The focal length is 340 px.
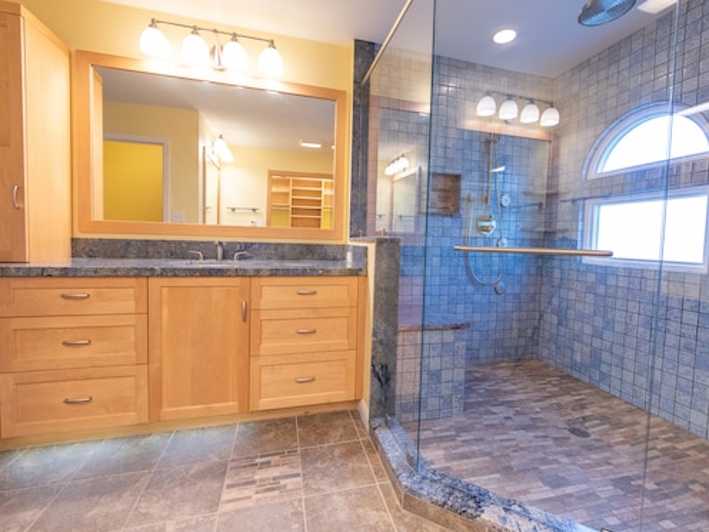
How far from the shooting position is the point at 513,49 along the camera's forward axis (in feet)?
6.99

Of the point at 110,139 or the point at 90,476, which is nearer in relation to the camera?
the point at 90,476

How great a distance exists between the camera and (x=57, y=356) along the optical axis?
1617mm

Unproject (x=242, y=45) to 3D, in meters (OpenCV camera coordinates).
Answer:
(-0.70, -1.41, 2.13)

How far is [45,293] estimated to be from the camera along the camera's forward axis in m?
1.58

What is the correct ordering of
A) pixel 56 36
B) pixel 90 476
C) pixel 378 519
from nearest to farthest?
pixel 378 519 → pixel 90 476 → pixel 56 36

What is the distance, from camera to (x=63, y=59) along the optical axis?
1927 millimetres

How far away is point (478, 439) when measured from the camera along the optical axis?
173 centimetres

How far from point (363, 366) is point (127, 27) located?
2433mm

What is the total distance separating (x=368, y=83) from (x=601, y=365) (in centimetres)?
250

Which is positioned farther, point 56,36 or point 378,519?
point 56,36

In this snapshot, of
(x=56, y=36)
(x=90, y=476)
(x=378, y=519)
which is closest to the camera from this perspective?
(x=378, y=519)

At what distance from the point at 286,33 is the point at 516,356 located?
289 centimetres

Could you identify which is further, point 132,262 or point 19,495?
point 132,262

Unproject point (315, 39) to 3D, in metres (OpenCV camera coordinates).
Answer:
(-0.25, -1.53, 2.22)

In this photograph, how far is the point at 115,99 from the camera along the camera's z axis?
205cm

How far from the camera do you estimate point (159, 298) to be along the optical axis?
5.56 ft

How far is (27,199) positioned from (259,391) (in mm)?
1469

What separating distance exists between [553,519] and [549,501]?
181 millimetres

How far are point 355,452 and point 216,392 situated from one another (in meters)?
0.77

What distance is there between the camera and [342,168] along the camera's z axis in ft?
7.69

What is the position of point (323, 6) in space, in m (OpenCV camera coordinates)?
(-0.17, -1.50, 1.90)

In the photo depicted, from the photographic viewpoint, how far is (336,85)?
2290 millimetres
